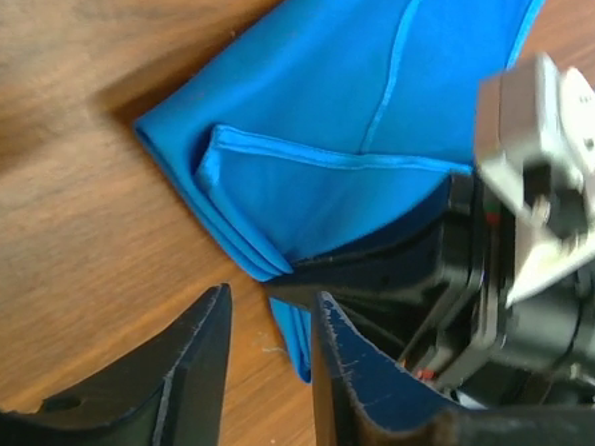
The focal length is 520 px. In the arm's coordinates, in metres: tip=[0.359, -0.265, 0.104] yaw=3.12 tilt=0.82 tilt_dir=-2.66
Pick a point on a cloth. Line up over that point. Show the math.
Cloth: at (330, 119)
Spot straight below the gripper: (118, 195)
Error right in the picture ≈ 0.120 m
Error up in the picture ≈ 0.007 m
Picture right, in the arm's axes = (cos(yaw), sin(yaw)) = (cos(3.12), sin(3.12)) = (-1.000, 0.022)
Picture up, in the arm's axes = (-sin(yaw), cos(yaw)) = (-0.022, -1.000)
Move = error right * picture right + error up * picture up = 0.120 * (-1.000, 0.022) + 0.007 * (-0.022, -1.000) = (-0.120, -0.004) m
New position = tip + move = (0.359, -0.265) + (-0.120, -0.004) = (0.239, -0.269) m
Length of the move = sqrt((-0.120)^2 + (-0.004)^2) = 0.120 m
Already lined up (within 0.02 m)? 0.120 >= 0.02, so no
